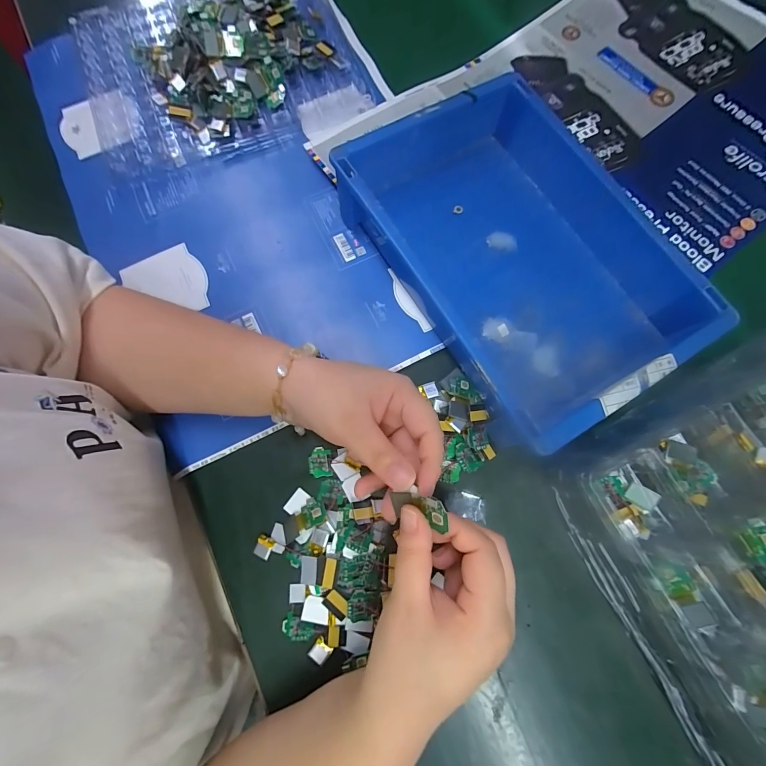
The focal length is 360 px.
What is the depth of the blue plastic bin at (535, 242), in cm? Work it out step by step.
Opposite edges: (368, 134), (597, 422)
Real size ≈ 33.9 cm
Size in the image = sqrt((597 - 368)^2 + (422 - 134)^2) = 368 px
Distance = focal length * real size / size in the image = 360 * 33.9 / 368 = 33.2 cm
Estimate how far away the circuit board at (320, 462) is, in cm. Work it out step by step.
Opposite edges: (320, 446), (320, 478)
Real size ≈ 2.8 cm
Size in the image = 478 - 446 = 32 px
Distance = focal length * real size / size in the image = 360 * 2.8 / 32 = 31.5 cm
